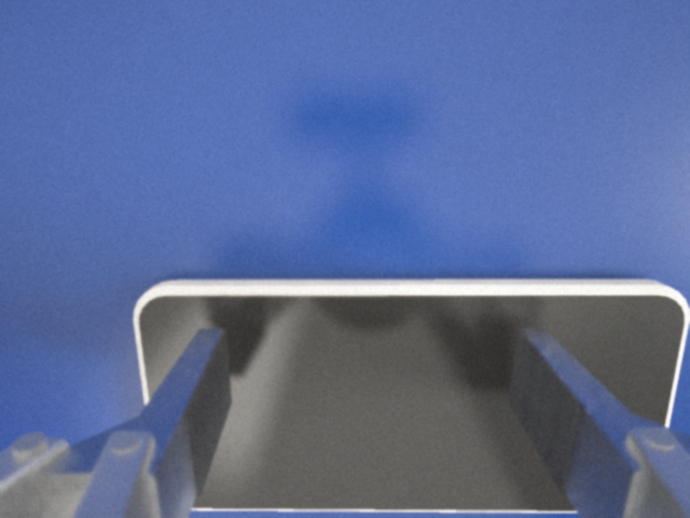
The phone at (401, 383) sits 13 centimeters from the camera.
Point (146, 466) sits 7 centimeters from the camera.
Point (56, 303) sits 14 centimeters from the camera.
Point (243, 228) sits 13 centimeters from the camera.
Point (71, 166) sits 13 centimeters from the camera.
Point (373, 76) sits 12 centimeters from the camera.
